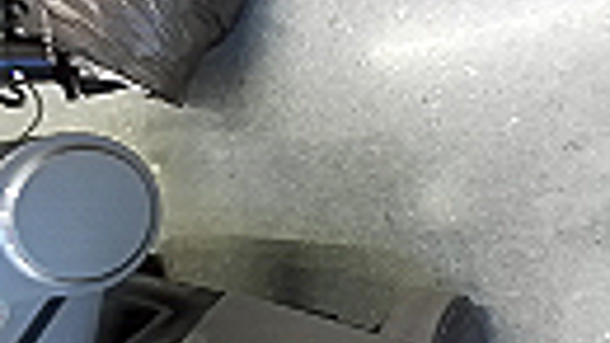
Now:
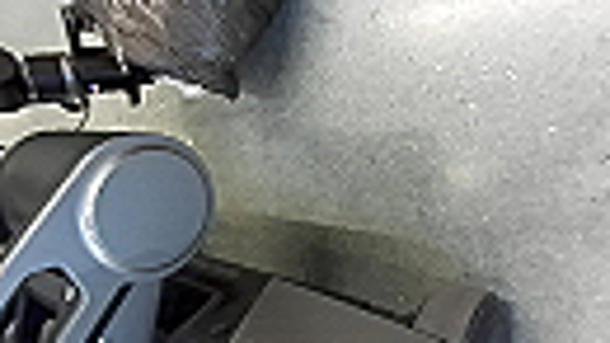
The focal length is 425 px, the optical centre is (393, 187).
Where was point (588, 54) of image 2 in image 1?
[543, 42]
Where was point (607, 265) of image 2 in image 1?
[581, 258]
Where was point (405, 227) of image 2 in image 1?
[374, 236]
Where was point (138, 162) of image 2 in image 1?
[65, 162]
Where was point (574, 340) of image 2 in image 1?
[555, 342]
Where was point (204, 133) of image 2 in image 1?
[169, 156]
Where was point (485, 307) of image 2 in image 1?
[456, 311]
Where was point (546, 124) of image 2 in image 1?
[508, 116]
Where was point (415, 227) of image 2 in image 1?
[383, 235]
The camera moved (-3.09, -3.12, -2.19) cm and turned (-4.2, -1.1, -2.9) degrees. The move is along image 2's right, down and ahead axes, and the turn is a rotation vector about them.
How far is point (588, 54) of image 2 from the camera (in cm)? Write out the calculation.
Match in image 1: (543, 42)
Lens distortion: small
Corrected for the turn = (543, 42) rotated by (4.2, 1.1, 2.9) degrees = (565, 13)
Shift in y = 13 - 54 = -41 px
Pixels from centre = 13 - 187 = -174 px
Depth = (focal length * move down - pixels from centre * move ahead) / shift = (425 * (-3.12) - (-174) * (-2.19)) / (-41) = (-1326 - 381.06) / (-41) = -1707.06 / (-41) = 41.6 cm
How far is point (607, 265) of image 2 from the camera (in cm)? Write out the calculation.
Match in image 1: (581, 258)
Lens distortion: small
Corrected for the turn = (581, 258) rotated by (4.2, 1.1, 2.9) degrees = (586, 236)
Shift in y = 236 - 265 = -29 px
Pixels from centre = 236 - 187 = 49 px
Depth = (focal length * move down - pixels from centre * move ahead) / shift = (425 * (-3.12) - 49 * (-2.19)) / (-29) = (-1326 - (-107.31)) / (-29) = -1218.69 / (-29) = 42.0 cm
